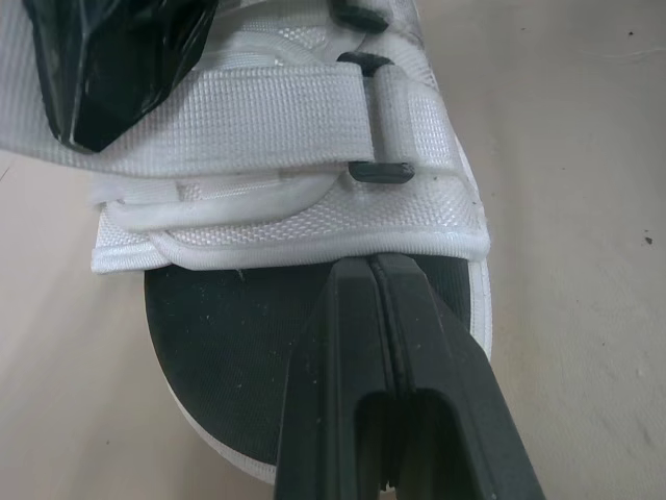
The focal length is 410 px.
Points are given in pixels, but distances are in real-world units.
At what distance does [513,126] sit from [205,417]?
130 mm

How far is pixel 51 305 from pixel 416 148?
0.518 ft

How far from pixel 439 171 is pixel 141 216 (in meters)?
0.072

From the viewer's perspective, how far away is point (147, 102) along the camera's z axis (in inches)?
3.10

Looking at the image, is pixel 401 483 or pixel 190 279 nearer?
pixel 401 483

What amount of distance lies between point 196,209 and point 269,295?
0.088 feet

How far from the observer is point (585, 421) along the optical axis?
0.312 ft

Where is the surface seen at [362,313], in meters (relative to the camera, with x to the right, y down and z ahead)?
(0.004, 0.010, 0.065)

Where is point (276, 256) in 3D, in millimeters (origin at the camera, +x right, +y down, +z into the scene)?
(-13, 2, 93)

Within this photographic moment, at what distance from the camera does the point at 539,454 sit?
9.4cm

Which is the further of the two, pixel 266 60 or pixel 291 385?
pixel 266 60

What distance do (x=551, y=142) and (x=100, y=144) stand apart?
0.128 meters

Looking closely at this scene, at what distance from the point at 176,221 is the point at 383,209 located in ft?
0.158

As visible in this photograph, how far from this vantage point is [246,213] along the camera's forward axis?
0.093 metres

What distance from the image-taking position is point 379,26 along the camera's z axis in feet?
0.344

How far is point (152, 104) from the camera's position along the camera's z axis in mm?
80

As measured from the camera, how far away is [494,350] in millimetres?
106

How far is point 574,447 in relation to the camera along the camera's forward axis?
0.093m

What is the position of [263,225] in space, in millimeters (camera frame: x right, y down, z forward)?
(-16, -6, 95)

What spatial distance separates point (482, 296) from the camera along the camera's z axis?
0.339 ft

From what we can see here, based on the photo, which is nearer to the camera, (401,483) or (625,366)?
(401,483)
